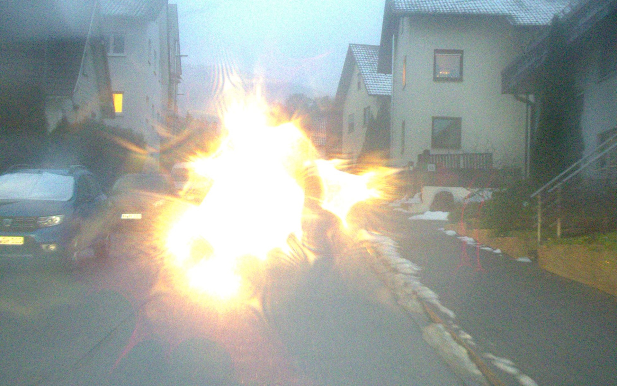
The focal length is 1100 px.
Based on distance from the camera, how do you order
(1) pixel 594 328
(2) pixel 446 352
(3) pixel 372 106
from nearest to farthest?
1. (2) pixel 446 352
2. (1) pixel 594 328
3. (3) pixel 372 106

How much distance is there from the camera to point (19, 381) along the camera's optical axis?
8.03 metres

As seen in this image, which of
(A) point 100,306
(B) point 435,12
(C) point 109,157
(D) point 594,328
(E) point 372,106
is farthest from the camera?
(E) point 372,106

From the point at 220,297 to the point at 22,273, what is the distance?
3.82 metres

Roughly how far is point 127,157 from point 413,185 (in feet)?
38.0

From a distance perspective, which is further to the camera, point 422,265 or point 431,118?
point 431,118

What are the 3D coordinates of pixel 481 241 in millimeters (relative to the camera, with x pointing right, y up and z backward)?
(3569, -1050, -22420)

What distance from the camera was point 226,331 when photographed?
415 inches

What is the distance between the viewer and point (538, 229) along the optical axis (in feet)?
64.1

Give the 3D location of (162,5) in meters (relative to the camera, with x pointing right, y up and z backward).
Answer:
(-7.52, 9.48, -57.28)

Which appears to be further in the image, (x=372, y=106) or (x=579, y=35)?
(x=372, y=106)

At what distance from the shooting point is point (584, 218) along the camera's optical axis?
609 inches

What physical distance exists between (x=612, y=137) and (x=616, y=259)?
8.22m

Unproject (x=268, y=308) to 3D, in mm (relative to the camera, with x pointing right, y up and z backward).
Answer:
(-429, -1357, -12572)

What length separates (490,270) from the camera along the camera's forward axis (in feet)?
54.1

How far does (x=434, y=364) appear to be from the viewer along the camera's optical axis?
8917 millimetres

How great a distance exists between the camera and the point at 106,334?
10.2 metres

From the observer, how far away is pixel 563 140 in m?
18.9

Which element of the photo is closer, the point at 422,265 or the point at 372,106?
the point at 422,265

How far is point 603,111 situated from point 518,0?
27231 mm

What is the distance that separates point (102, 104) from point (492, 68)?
16.3 metres

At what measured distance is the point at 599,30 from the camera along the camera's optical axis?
1918 cm

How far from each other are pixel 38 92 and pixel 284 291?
18.1 meters
